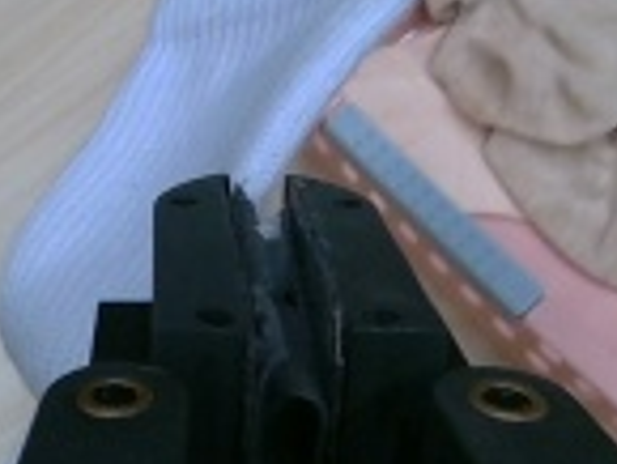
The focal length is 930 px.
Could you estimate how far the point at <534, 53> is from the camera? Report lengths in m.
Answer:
0.355 m.
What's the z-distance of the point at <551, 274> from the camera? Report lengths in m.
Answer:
0.350 m or so.
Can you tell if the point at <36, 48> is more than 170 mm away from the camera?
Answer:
yes
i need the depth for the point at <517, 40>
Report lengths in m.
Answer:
0.359 m from the camera.
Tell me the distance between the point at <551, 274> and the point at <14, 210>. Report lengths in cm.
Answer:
Estimated: 20.4 cm.
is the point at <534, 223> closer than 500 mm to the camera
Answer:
yes
